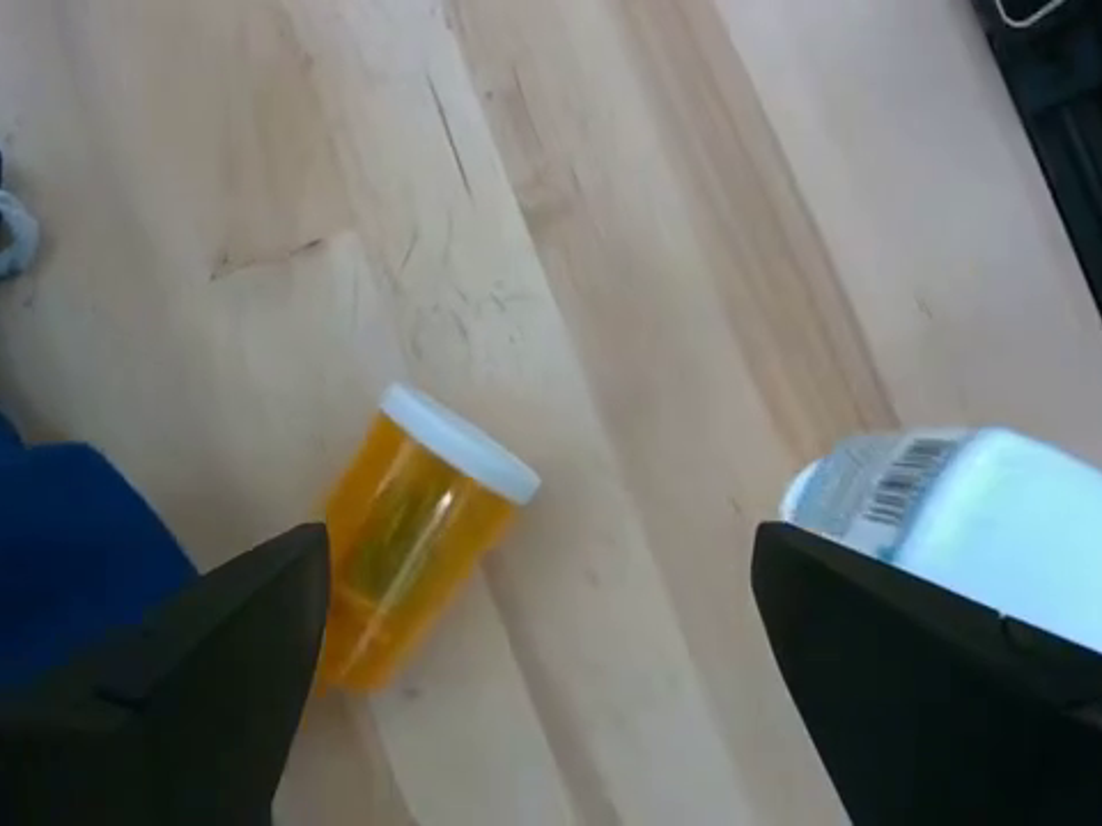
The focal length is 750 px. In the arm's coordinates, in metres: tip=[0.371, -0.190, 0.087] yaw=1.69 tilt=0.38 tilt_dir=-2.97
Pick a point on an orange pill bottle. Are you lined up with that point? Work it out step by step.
Orange pill bottle: at (435, 489)
Going straight down, the gripper lands at: (528, 509)
Gap right in the image ≈ -0.022 m
Gap up in the image ≈ 0.006 m
Image right, in the arm's axes = (cos(yaw), sin(yaw)) = (cos(1.69), sin(1.69)) = (-0.119, 0.993)
Image up, in the arm's axes = (-sin(yaw), cos(yaw)) = (-0.993, -0.119)
Move = gap right × image right + gap up × image up = -0.022 × (-0.119, 0.993) + 0.006 × (-0.993, -0.119) = (-0.003, -0.023) m
New position = tip + move = (0.371, -0.190) + (-0.003, -0.023) = (0.368, -0.213) m
Length of the move = √((-0.003)² + (-0.023)²) = 0.023 m
Lined up (within 0.02 m)? 0.023 ≥ 0.02, so no
